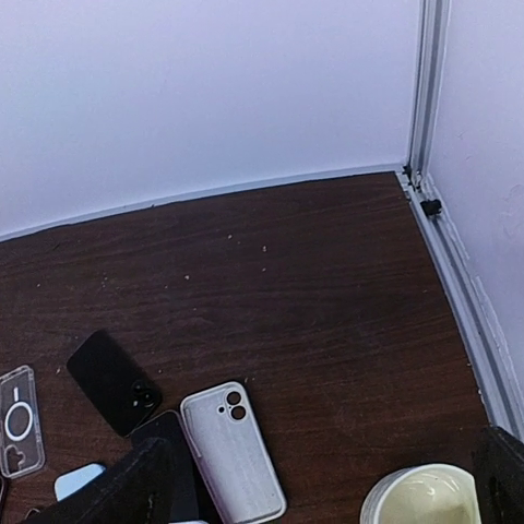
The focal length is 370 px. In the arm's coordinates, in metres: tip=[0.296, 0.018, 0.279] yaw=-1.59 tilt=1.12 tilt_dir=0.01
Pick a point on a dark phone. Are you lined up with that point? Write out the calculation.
Dark phone: pixel (192, 502)
Where the gripper would land if lowered straight down: (342, 501)
Gap right in the picture ≈ -0.142 m
Gap up in the picture ≈ -0.008 m
Picture right, in the arm's axes = (cos(yaw), sin(yaw)) = (cos(-1.59), sin(-1.59)) = (-0.019, -1.000)
Picture up, in the arm's axes = (-sin(yaw), cos(yaw)) = (1.000, -0.019)
Move = gap right × picture right + gap up × picture up = -0.142 × (-0.019, -1.000) + (-0.008) × (1.000, -0.019) = (-0.005, 0.142) m
Target = tip + move = (0.296, 0.018) + (-0.005, 0.142) = (0.291, 0.160) m
Length of the move = √((-0.005)² + 0.142²) = 0.142 m
Lined up (within 0.02 m)? 0.142 ≥ 0.02, so no
